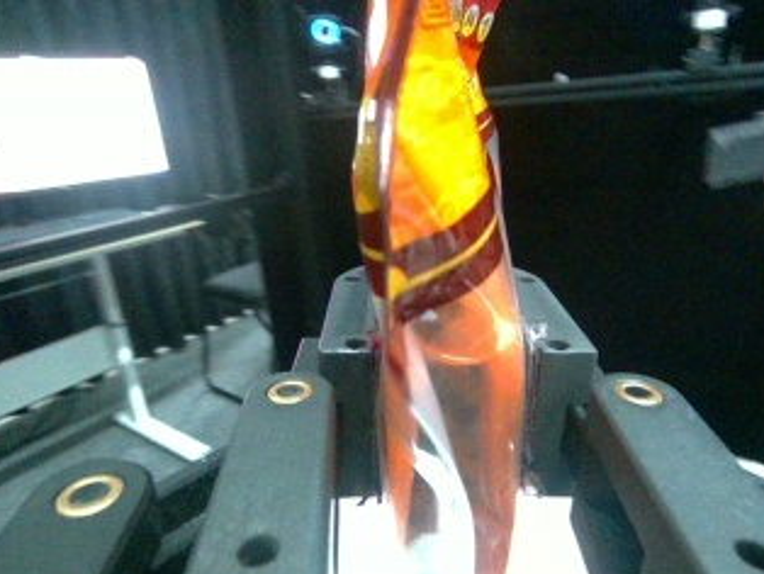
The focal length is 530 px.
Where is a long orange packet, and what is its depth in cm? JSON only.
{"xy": [424, 164], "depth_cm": 6.9}
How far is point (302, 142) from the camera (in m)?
1.483
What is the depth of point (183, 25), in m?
2.251
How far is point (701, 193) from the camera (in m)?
0.997
